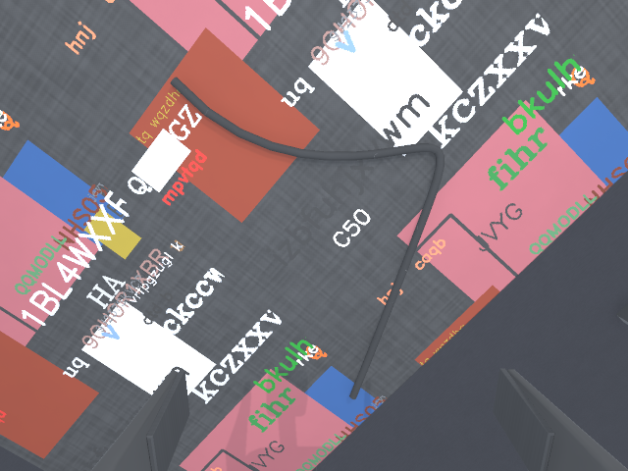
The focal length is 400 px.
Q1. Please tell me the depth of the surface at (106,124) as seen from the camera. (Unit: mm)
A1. 310

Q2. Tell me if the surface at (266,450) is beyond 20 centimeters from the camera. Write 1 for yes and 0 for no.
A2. 1

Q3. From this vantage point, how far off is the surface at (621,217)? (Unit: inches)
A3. 52.1

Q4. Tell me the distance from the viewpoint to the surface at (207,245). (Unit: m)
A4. 0.339

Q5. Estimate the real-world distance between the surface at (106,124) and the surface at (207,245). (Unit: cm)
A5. 12.2

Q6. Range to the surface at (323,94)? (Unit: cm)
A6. 30.8

